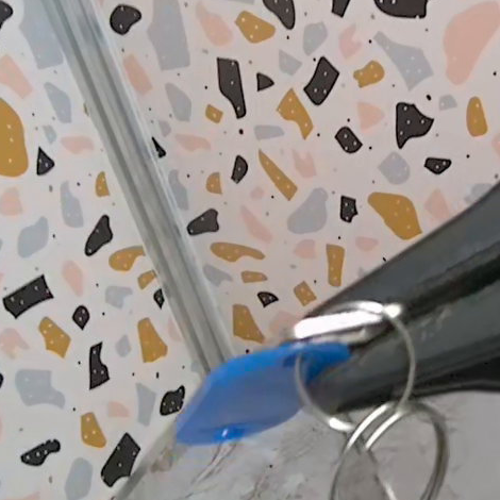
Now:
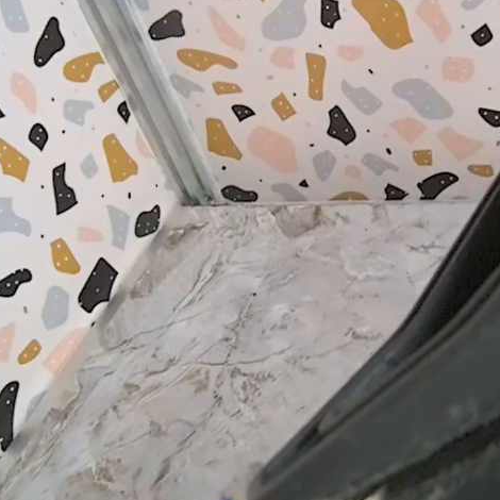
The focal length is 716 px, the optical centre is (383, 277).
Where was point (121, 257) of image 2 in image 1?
[145, 434]
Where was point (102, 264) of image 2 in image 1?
[126, 439]
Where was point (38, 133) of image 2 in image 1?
[81, 314]
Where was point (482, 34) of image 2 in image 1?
hidden
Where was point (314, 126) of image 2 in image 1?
hidden
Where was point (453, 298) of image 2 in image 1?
moved
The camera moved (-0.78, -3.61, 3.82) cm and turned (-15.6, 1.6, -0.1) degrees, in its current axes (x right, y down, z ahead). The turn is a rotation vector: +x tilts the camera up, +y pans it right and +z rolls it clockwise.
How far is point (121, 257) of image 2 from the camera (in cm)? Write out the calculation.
In image 1: (145, 434)
Lens distortion: small, but non-square pixels can throw off triangulation
Estimated depth ≈ 76.3 cm
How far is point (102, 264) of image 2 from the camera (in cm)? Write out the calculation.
In image 1: (126, 439)
Lens distortion: small, but non-square pixels can throw off triangulation
Estimated depth ≈ 73.5 cm
